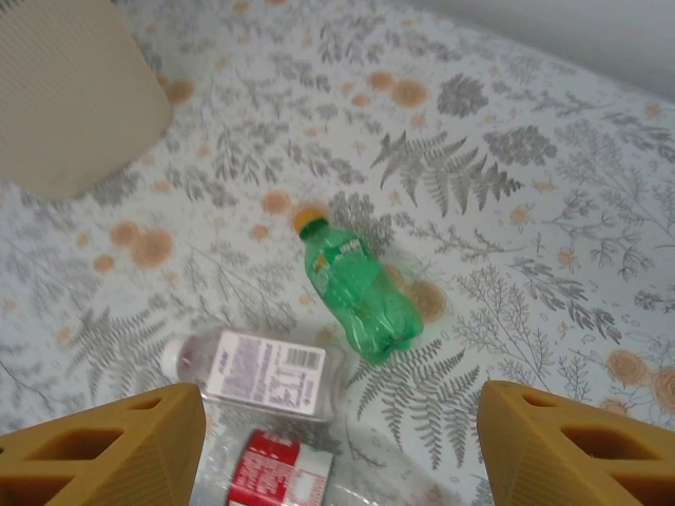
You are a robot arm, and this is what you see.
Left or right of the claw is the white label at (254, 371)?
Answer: left
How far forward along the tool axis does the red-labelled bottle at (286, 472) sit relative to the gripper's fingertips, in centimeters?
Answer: 12.2 cm
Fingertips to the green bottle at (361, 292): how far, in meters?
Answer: 0.250 m
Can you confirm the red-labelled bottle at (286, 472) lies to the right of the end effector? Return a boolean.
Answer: false
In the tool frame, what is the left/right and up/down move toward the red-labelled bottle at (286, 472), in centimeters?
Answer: 3.7 cm to the left, 19.5 cm down
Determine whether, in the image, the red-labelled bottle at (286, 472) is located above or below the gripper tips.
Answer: below
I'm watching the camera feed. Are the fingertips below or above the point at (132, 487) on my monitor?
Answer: above
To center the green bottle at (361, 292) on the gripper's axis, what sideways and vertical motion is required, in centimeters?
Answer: 1.8 cm to the right, 10.9 cm down
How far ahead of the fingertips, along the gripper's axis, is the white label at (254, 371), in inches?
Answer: 7.7 in
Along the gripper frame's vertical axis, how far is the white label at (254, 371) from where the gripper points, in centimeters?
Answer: 16.8 cm down
